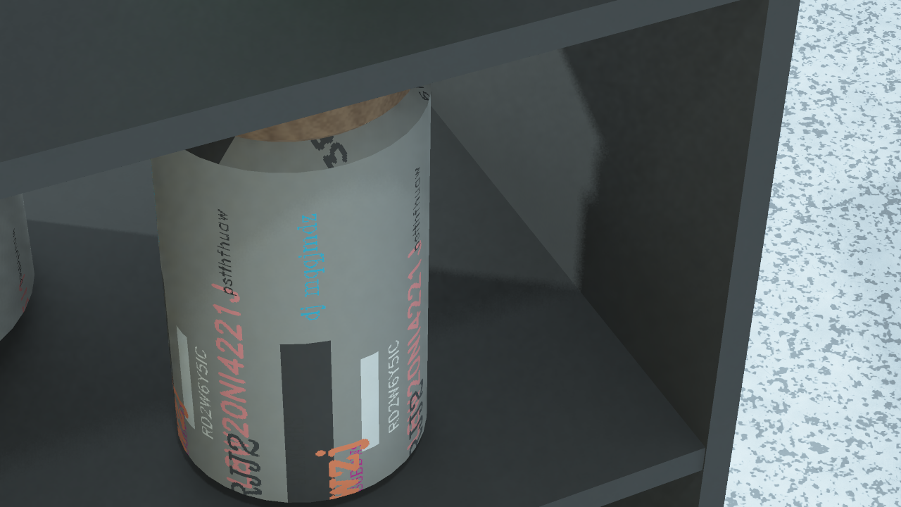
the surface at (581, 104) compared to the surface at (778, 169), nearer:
surface at (581, 104)
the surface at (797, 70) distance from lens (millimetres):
2499
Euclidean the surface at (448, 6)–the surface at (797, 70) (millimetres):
2122
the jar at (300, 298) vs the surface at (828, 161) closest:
jar at (300, 298)
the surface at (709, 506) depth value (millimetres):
557
